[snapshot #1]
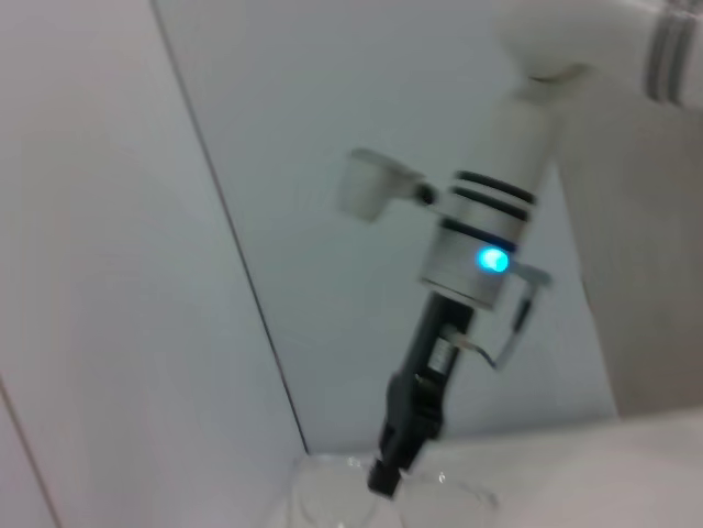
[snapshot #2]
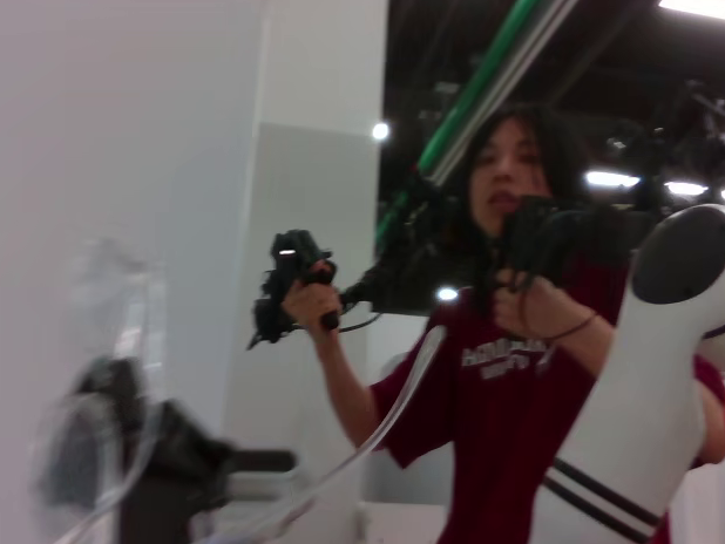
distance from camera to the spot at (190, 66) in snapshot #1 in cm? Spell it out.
Seventy-eight centimetres
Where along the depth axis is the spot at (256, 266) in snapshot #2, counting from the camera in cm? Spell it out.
One hundred eighty-two centimetres
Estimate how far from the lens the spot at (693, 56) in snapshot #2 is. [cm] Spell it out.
Four hundred fifty-nine centimetres
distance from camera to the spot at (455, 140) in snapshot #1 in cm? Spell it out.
Seventy-three centimetres
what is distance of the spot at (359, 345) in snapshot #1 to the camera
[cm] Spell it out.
Eighty-one centimetres
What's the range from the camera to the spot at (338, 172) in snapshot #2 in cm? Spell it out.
One hundred ninety-eight centimetres
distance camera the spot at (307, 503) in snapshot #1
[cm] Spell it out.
Seventy-six centimetres
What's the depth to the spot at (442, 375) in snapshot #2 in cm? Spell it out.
One hundred thirteen centimetres
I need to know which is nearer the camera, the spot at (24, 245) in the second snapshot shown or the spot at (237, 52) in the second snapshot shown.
The spot at (24, 245) in the second snapshot shown
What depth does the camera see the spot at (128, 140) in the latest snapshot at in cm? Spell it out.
Eighty-three centimetres
